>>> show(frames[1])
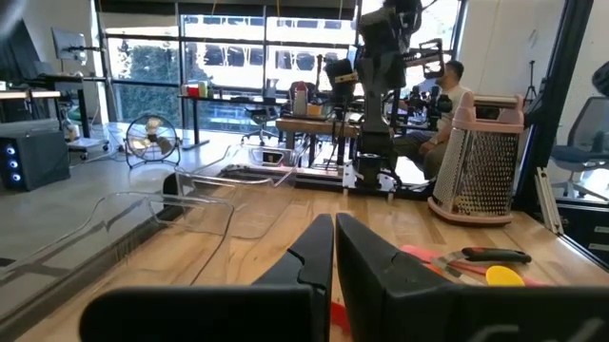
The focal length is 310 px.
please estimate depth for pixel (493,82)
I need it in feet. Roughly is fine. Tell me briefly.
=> It's 13 feet away.
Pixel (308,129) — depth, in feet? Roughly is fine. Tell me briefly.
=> 7 feet, roughly.
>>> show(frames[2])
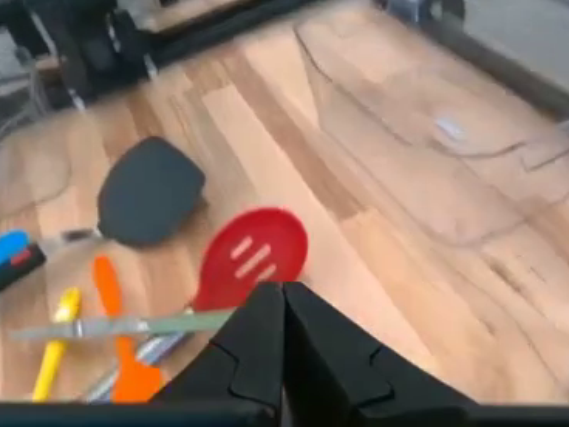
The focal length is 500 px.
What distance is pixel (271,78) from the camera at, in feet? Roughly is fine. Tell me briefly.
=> It's roughly 2 feet from the lens.
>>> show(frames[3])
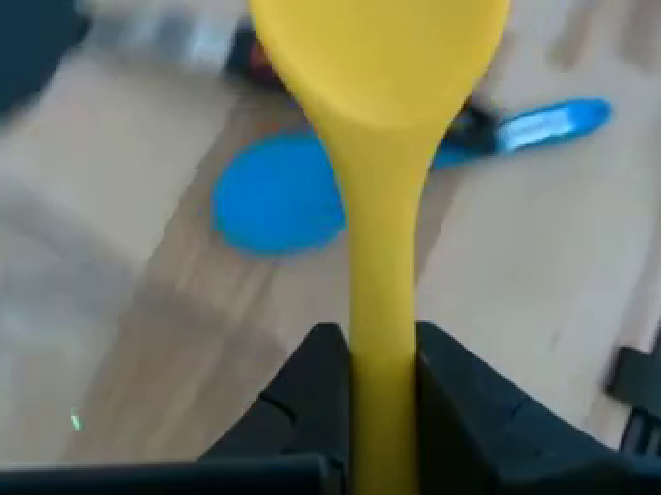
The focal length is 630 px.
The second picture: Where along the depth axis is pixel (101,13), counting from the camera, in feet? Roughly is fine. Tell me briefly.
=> Approximately 2 feet.
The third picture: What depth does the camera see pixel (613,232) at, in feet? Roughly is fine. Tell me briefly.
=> It's 1 foot away.
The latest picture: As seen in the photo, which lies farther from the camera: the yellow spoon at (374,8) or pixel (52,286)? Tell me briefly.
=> Pixel (52,286), it's more distant.
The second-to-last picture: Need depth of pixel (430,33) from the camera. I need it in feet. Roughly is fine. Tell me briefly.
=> Around 2 feet.
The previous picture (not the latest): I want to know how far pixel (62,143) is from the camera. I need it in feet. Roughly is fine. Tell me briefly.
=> Estimated at 2 feet.
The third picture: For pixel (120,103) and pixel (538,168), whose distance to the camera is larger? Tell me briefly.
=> Pixel (538,168) is farther.
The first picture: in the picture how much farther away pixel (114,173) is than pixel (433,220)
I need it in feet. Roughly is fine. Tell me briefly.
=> Around 10 feet, I think.
